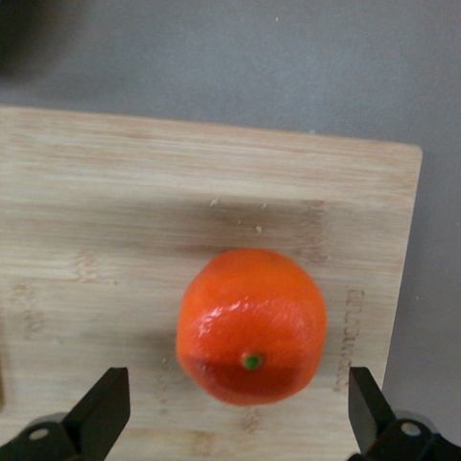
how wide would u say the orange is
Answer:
About 0.069 meters.
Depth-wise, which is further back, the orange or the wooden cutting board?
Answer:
The wooden cutting board.
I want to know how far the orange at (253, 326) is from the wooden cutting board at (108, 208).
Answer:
About 0.103 meters.
